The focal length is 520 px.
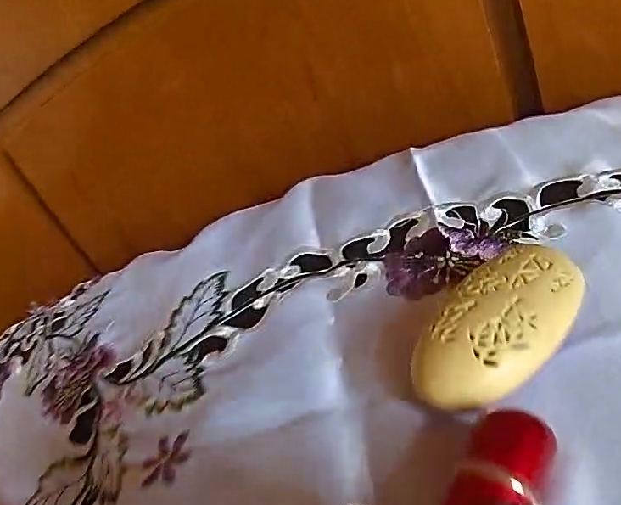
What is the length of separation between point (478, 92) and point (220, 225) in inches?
7.78

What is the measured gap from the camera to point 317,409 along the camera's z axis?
189 mm

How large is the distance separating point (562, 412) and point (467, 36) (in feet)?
0.884

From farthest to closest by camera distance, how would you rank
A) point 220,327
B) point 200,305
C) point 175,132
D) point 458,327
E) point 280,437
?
1. point 175,132
2. point 200,305
3. point 220,327
4. point 280,437
5. point 458,327

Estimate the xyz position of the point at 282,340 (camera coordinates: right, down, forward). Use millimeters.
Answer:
(-12, 38, 228)

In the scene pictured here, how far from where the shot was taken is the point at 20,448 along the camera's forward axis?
275mm

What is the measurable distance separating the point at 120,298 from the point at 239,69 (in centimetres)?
17.3

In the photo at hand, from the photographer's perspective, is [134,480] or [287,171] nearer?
[134,480]

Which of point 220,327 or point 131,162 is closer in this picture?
point 220,327

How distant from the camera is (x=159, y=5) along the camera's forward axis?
0.321m

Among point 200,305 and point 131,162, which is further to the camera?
point 131,162

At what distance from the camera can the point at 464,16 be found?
316mm

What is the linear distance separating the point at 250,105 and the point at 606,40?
252mm

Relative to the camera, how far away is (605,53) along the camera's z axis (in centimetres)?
31.4

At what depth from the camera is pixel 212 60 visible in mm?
345

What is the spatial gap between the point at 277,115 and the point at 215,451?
0.247 meters

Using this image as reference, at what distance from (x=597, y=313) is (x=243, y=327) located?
0.159m

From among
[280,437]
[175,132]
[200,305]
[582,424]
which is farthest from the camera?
[175,132]

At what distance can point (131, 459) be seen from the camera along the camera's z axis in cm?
21.6

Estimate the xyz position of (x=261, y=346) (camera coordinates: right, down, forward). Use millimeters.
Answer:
(-22, 41, 231)

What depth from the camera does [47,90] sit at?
0.354 meters

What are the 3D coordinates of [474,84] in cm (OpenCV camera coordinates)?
(10.7, -12.3, 34.3)

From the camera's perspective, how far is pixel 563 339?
16.6 cm
